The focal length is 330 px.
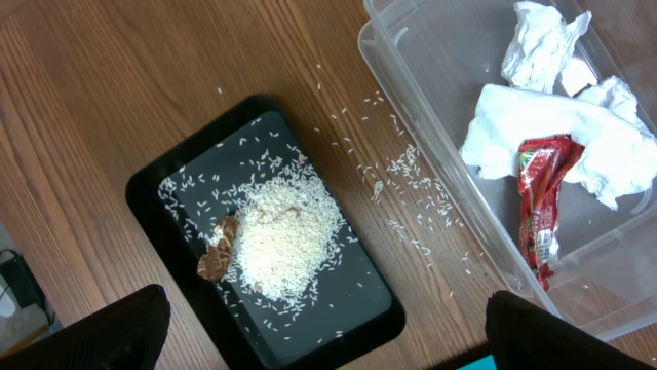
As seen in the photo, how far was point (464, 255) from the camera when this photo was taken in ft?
1.136

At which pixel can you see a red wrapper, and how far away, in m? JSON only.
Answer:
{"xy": [539, 195], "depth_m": 0.296}

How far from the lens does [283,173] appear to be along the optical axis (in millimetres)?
355

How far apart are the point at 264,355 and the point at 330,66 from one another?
12.82 inches

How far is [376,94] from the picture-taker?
342mm

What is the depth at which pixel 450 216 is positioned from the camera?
34.5cm

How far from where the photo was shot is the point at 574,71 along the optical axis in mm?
317

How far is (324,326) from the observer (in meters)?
0.365

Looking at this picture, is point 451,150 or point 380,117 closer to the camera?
point 451,150

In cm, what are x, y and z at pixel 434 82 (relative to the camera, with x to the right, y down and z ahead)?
(10.5, -10.5, 33.5)

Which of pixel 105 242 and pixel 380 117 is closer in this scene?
pixel 380 117

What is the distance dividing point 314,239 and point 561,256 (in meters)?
0.253

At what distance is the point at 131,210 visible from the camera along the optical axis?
34.4cm

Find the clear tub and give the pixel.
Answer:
(431, 154)

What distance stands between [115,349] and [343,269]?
0.296m

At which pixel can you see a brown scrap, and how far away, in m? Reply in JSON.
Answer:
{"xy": [218, 252], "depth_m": 0.349}

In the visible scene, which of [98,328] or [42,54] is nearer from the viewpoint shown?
[98,328]

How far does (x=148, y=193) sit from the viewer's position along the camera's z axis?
1.203 feet

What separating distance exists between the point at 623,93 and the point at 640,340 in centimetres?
24.9

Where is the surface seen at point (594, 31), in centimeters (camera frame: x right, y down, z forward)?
(25.4, -14.9, 31.6)
